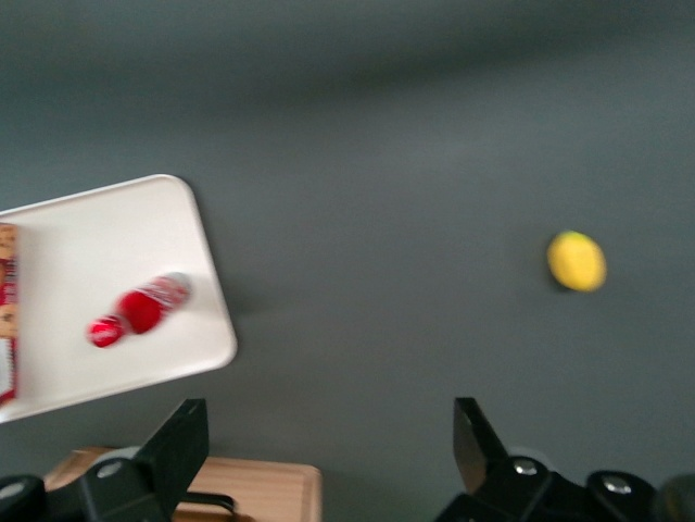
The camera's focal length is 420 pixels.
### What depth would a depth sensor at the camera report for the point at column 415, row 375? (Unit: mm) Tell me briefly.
Roughly 612 mm.

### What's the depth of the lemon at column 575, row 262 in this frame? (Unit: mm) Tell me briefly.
It's roughly 567 mm from the lens.

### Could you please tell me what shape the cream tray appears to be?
Rectangular with rounded corners

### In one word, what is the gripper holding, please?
Nothing

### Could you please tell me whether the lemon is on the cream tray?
No, it isn't.

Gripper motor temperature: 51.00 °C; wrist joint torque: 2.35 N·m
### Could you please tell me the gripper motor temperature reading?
51.00 °C

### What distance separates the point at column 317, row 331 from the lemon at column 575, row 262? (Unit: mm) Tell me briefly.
Approximately 367 mm.

